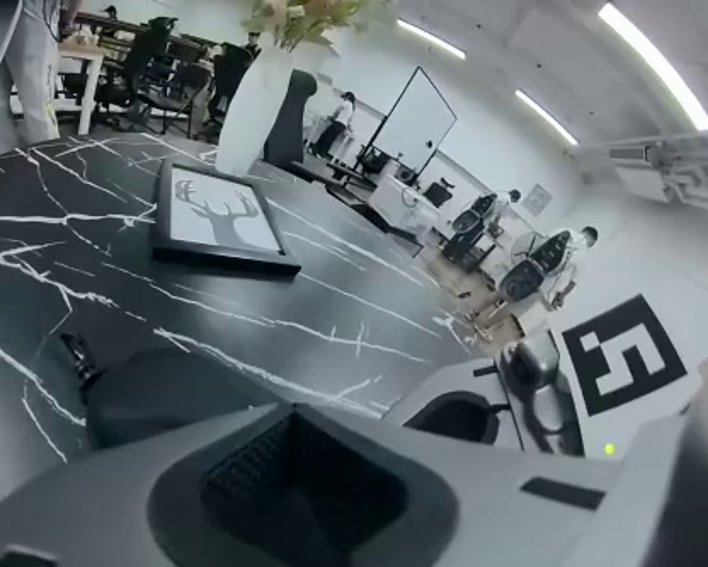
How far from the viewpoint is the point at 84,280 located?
118 mm

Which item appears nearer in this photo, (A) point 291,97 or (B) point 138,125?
(A) point 291,97

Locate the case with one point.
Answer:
(164, 383)

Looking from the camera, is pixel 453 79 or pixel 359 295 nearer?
pixel 359 295

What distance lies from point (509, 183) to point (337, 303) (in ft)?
19.312

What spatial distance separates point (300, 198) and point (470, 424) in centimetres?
44.1

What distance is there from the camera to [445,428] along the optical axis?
169mm

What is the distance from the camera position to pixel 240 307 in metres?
0.201

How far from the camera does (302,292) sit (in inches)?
10.60

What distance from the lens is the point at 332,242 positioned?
15.92 inches

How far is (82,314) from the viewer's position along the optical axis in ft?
0.348

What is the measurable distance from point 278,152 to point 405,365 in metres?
1.263

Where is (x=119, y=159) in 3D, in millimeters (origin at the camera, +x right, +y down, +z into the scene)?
(-298, -170, 227)

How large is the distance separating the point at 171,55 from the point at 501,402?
381.5cm

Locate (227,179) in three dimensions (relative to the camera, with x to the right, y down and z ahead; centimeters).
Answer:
(-18.3, -15.9, 33.5)

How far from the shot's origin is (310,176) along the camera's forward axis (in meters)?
1.075

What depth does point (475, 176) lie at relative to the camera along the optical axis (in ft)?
16.146
